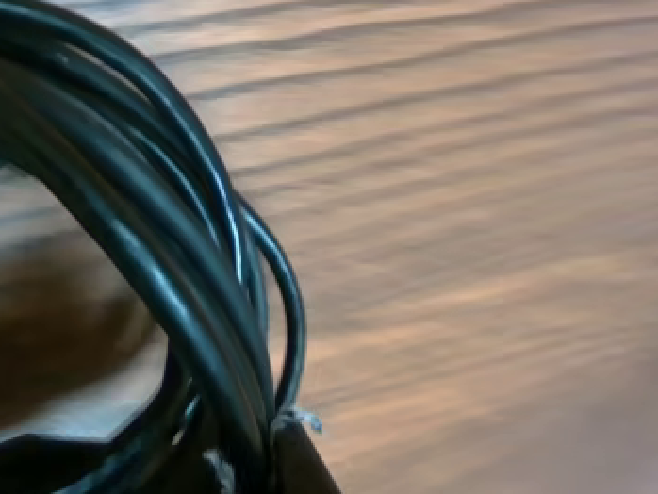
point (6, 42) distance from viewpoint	94 mm.
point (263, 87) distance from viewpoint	138 mm.
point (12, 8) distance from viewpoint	93 mm.
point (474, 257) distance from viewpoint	199 mm.
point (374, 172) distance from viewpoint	164 mm.
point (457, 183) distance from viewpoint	184 mm.
